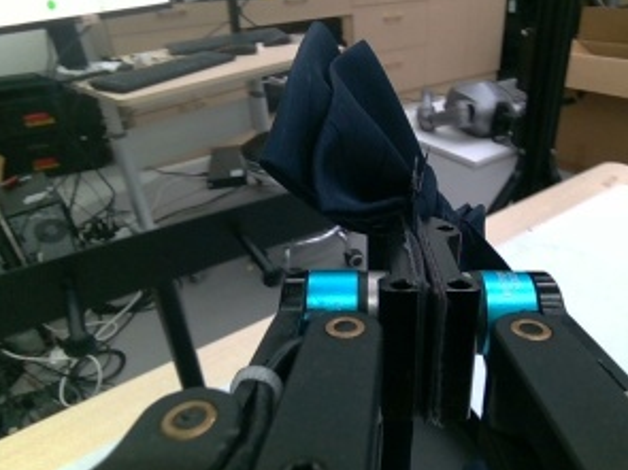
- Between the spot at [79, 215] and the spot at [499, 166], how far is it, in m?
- 1.976 m
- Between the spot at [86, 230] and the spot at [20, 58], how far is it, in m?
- 1.291 m
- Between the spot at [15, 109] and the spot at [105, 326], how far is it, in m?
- 1.379 m
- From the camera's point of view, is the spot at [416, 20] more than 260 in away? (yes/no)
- no
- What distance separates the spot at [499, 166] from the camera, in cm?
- 227.3 cm
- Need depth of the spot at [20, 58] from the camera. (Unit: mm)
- 2564 mm
